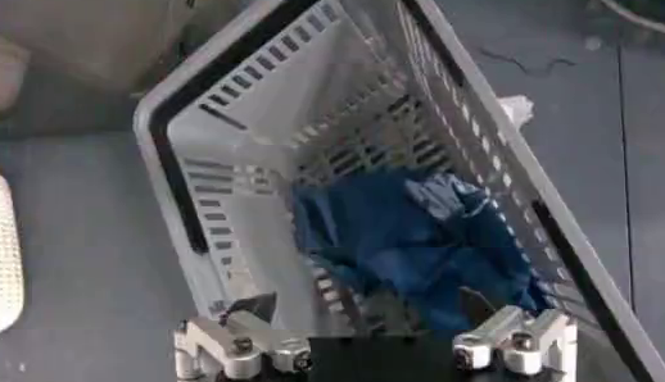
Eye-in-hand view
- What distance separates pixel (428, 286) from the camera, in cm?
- Approximately 54.5 cm.
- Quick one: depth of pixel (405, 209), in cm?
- I'd estimate 58.8 cm.
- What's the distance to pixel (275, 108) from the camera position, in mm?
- The camera is 583 mm from pixel (275, 108).
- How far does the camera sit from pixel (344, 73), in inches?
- About 22.9 in from the camera.
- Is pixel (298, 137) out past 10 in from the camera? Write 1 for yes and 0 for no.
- 1
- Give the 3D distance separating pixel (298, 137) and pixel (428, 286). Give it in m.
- 0.297 m or so.
